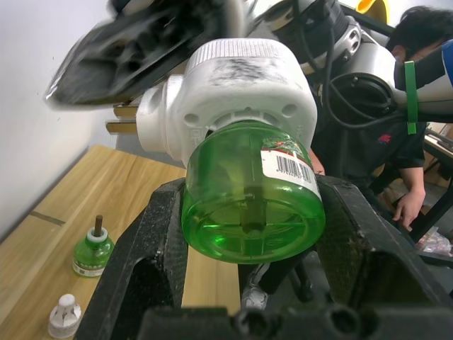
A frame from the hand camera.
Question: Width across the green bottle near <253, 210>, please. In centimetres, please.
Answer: 3.8 centimetres

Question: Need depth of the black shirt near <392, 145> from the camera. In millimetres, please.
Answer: 934 millimetres

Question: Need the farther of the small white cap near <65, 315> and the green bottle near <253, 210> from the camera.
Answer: the small white cap

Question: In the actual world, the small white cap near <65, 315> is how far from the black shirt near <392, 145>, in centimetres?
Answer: 100.2 centimetres

